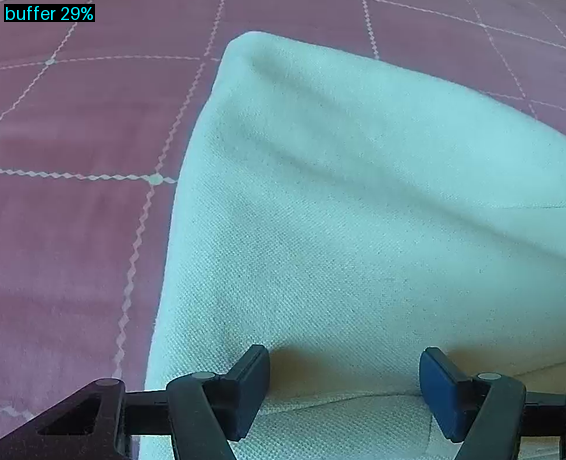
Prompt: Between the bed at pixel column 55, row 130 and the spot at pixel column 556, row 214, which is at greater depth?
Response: the bed at pixel column 55, row 130

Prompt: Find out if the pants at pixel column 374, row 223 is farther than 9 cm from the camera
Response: yes

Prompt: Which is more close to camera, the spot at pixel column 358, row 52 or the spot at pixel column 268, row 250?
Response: the spot at pixel column 268, row 250

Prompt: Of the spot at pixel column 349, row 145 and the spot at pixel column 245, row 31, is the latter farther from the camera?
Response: yes

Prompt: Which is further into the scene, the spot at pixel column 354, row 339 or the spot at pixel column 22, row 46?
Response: the spot at pixel column 22, row 46

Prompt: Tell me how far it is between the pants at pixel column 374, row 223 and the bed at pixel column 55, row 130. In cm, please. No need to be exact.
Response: 24 cm

